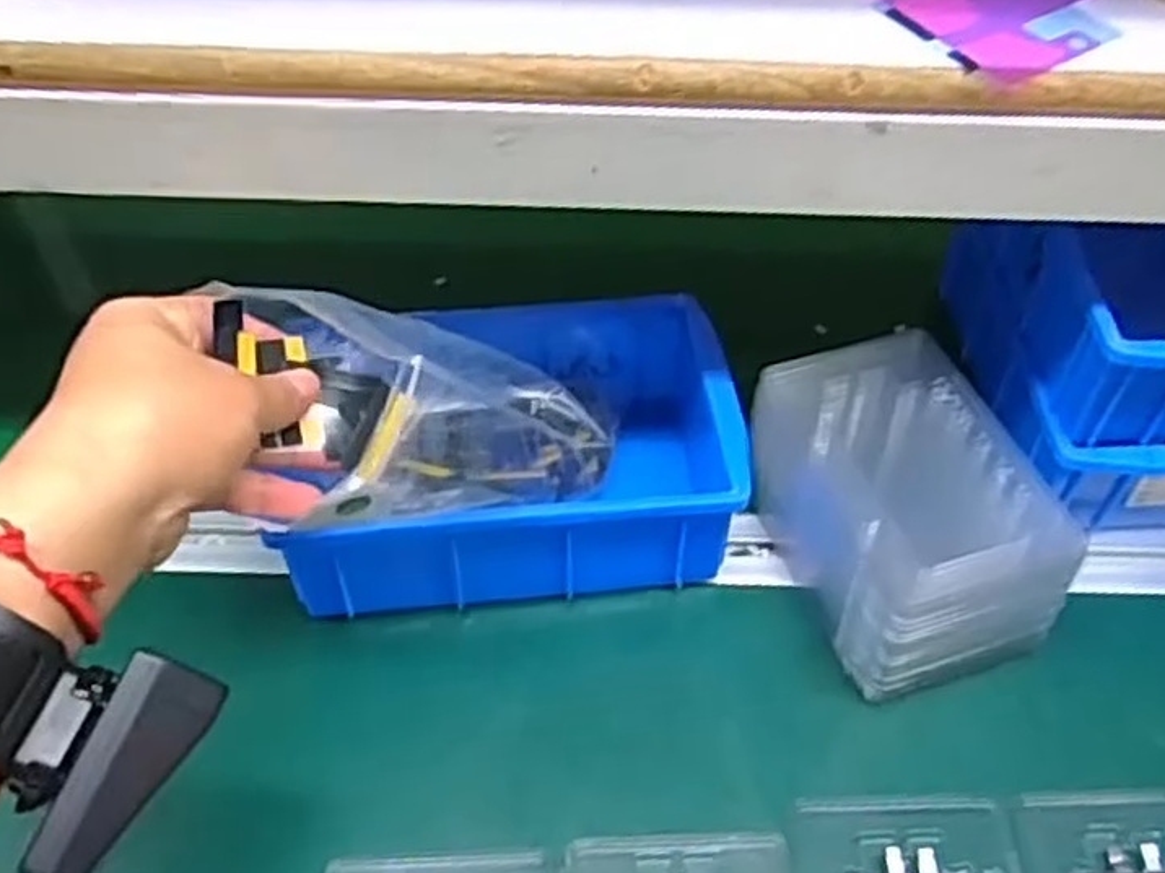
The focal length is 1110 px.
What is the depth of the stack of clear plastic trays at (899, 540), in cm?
48.9
